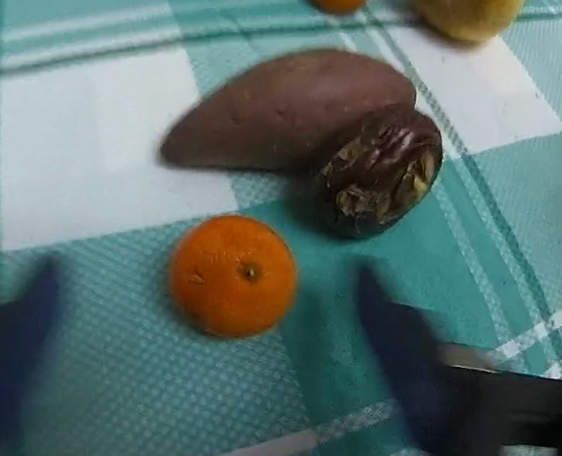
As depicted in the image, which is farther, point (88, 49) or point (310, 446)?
point (88, 49)

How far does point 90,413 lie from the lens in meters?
0.12

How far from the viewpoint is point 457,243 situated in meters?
0.16

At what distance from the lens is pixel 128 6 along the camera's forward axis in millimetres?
188

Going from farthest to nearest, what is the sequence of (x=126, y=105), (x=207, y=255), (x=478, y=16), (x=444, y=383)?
(x=478, y=16) → (x=126, y=105) → (x=207, y=255) → (x=444, y=383)

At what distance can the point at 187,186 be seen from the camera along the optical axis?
0.15 metres

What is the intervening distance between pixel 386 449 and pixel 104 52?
0.576 feet

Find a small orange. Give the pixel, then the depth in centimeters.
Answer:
(231, 276), 11.8 centimeters

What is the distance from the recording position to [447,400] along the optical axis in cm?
8.1

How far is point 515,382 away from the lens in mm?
79

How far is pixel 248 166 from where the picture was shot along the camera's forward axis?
15.4cm

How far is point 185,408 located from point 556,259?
0.473ft

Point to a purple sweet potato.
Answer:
[288, 110]

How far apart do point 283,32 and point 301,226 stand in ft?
0.31

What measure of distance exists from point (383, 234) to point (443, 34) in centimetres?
12.5

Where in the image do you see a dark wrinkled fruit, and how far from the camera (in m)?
(377,182), 0.132 m

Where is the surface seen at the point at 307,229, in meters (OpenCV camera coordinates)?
(0.009, 0.000, 0.155)

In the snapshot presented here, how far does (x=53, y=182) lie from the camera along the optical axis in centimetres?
14.4

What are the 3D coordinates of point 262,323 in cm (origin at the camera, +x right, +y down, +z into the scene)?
(-0.4, 2.5, 12.4)

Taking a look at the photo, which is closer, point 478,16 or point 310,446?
point 310,446
